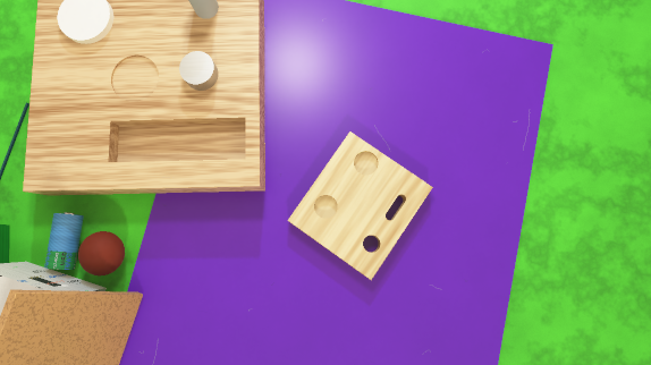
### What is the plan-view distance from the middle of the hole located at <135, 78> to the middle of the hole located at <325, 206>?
21 cm

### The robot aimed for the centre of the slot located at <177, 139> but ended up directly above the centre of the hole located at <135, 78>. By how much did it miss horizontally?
7 cm

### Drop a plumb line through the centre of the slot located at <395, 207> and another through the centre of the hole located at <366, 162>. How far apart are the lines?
5 cm

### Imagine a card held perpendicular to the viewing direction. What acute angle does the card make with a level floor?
6°

